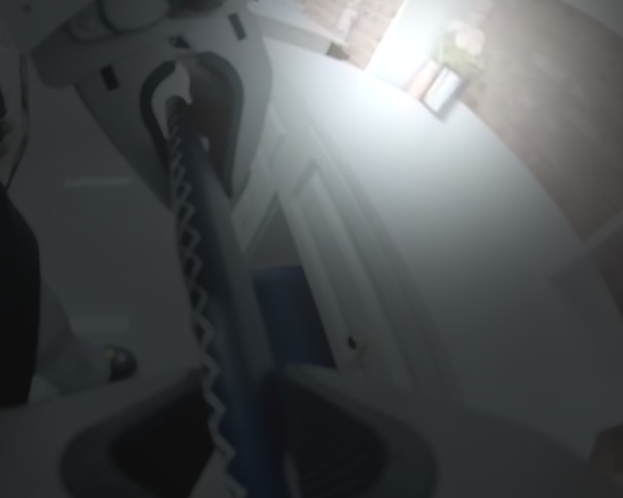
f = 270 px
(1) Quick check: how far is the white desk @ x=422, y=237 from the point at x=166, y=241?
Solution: It comes to 94.5 cm.
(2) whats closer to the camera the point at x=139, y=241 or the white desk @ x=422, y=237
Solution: I'd say the white desk @ x=422, y=237.
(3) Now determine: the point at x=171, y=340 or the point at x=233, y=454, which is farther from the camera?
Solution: Looks like the point at x=171, y=340.
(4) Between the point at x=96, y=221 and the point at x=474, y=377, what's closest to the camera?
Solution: It's the point at x=474, y=377.
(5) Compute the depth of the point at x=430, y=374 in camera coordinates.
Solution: About 23.2 cm from the camera.
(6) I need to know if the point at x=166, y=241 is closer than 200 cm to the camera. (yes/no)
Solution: Yes.
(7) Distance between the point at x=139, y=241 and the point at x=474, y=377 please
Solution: 105.5 cm
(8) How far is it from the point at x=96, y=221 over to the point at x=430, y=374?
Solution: Roughly 114.0 cm.
